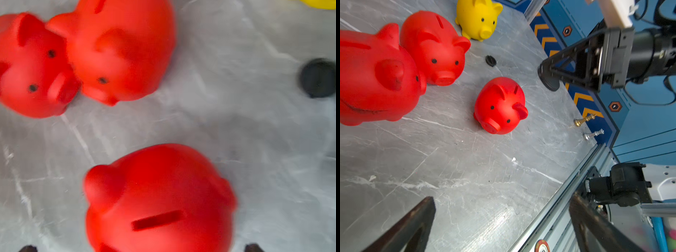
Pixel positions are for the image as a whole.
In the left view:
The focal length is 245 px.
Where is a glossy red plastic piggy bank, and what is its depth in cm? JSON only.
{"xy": [157, 201], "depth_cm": 15.7}
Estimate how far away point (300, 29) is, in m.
0.24
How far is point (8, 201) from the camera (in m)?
0.32
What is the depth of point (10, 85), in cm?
23.3
